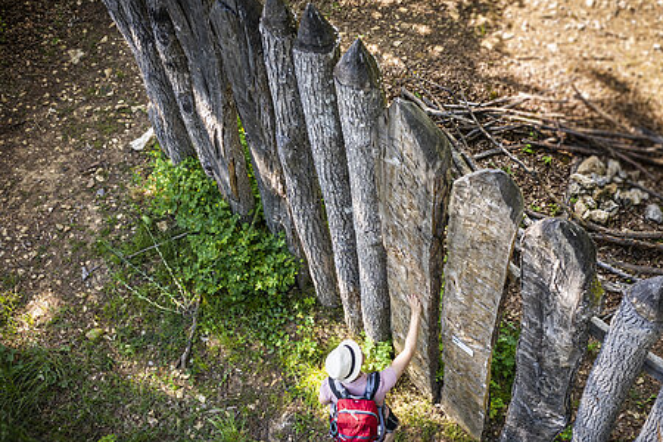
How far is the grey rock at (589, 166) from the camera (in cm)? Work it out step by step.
Edges: (576, 167), (606, 168)
Real span ≈ 28.4 cm
Span in the image = √((606 − 576)² + (168 − 167)²) = 30 px
Focal length ≈ 530 px
Distance = focal length × real span / span in the image = 530 × 28.4 / 30 = 501.7 cm
